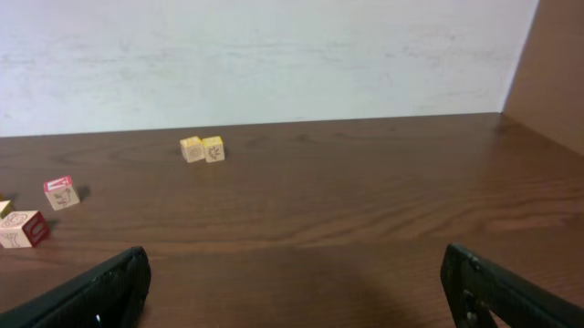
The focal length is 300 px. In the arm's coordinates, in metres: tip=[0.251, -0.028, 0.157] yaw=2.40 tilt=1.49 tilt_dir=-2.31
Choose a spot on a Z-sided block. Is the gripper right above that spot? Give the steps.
Z-sided block: pixel (25, 229)
Spot straight below the gripper: below the picture
Offset right in the picture ≈ -0.294 m
Offset up in the picture ≈ 0.176 m
Picture right, in the arm's axes = (cos(yaw), sin(yaw)) = (cos(2.40), sin(2.40)) = (-0.737, 0.675)
Picture up, in the arm's axes = (-sin(yaw), cos(yaw)) = (-0.675, -0.737)
Move = offset right × picture right + offset up × picture up = -0.294 × (-0.737, 0.675) + 0.176 × (-0.675, -0.737) = (0.098, -0.328) m
Goal = tip + move = (0.251, -0.028) + (0.098, -0.328) = (0.349, -0.356) m
Distance to move = √(0.098² + (-0.328)²) = 0.342 m
Lined up (within 0.02 m)? 0.342 ≥ 0.02, so no
